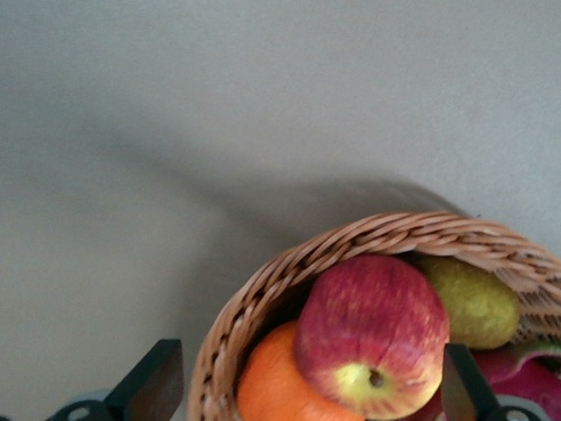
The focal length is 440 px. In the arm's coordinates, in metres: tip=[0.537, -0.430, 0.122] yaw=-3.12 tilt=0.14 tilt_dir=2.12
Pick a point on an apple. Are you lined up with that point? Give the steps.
Apple: pixel (372, 338)
Where the gripper would land: (312, 337)
Gap right in the picture ≈ 0.024 m
Gap up in the picture ≈ 0.002 m
Picture right, in the arm's axes = (cos(yaw), sin(yaw)) = (cos(-3.12), sin(-3.12)) = (-1.000, -0.022)
Picture up, in the arm's axes = (-sin(yaw), cos(yaw)) = (0.022, -1.000)
Move = gap right · picture right + gap up · picture up = 0.024 · (-1.000, -0.022) + 0.002 · (0.022, -1.000) = (-0.024, -0.003) m
Target = tip + move = (0.537, -0.430) + (-0.024, -0.003) = (0.513, -0.433) m
Length of the move = √((-0.024)² + (-0.003)²) = 0.024 m
Lined up (within 0.02 m)? 0.024 ≥ 0.02, so no
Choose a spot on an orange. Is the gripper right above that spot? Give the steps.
Orange: pixel (287, 418)
Where the gripper would land: (312, 337)
Gap right in the picture ≈ -0.014 m
Gap up in the picture ≈ -0.058 m
Picture right, in the arm's axes = (cos(yaw), sin(yaw)) = (cos(-3.12), sin(-3.12)) = (-1.000, -0.022)
Picture up, in the arm's axes = (-sin(yaw), cos(yaw)) = (0.022, -1.000)
Move = gap right · picture right + gap up · picture up = -0.014 · (-1.000, -0.022) + (-0.058) · (0.022, -1.000) = (0.013, 0.058) m
Target = tip + move = (0.537, -0.430) + (0.013, 0.058) = (0.550, -0.372) m
Length of the move = √(0.013² + 0.058²) = 0.059 m
Lined up (within 0.02 m)? 0.059 ≥ 0.02, so no
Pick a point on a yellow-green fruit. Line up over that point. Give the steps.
Yellow-green fruit: pixel (482, 307)
Where the gripper would land: (312, 337)
Gap right in the picture ≈ 0.089 m
Gap up in the picture ≈ -0.009 m, after correcting for the viewing angle (in raw pixels, the point is above the landing spot)
Picture right, in the arm's axes = (cos(yaw), sin(yaw)) = (cos(-3.12), sin(-3.12)) = (-1.000, -0.022)
Picture up, in the arm's axes = (-sin(yaw), cos(yaw)) = (0.022, -1.000)
Move = gap right · picture right + gap up · picture up = 0.089 · (-1.000, -0.022) + (-0.009) · (0.022, -1.000) = (-0.089, 0.007) m
Target = tip + move = (0.537, -0.430) + (-0.089, 0.007) = (0.448, -0.423) m
Length of the move = √((-0.089)² + 0.007²) = 0.089 m
Lined up to begin with (within 0.02 m)? 0.089 ≥ 0.02, so no
